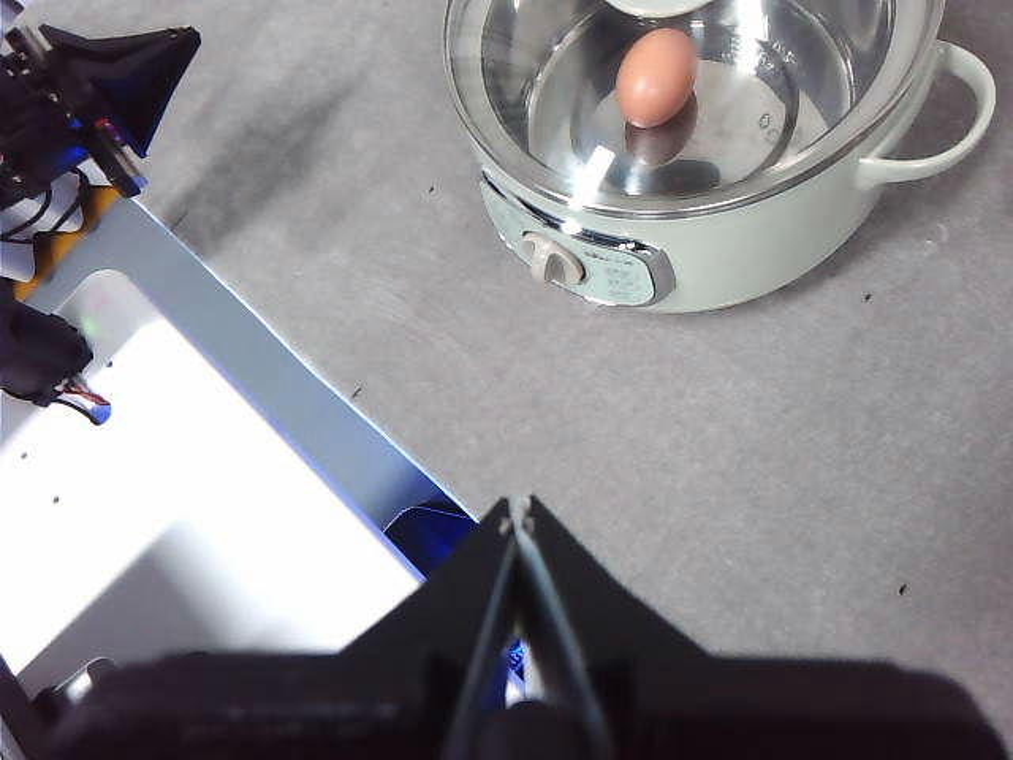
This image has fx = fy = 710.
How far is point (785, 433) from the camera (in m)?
0.414
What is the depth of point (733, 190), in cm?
32.0
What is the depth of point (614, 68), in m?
0.474
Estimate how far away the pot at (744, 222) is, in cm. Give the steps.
Real size ≈ 22.4 cm
Edge pixels: (477, 157), (964, 157)
Apparent size = 964 - 477 = 487 px
Depth = focal length · real size / apparent size = 710 · 22.4 / 487 = 32.7 cm
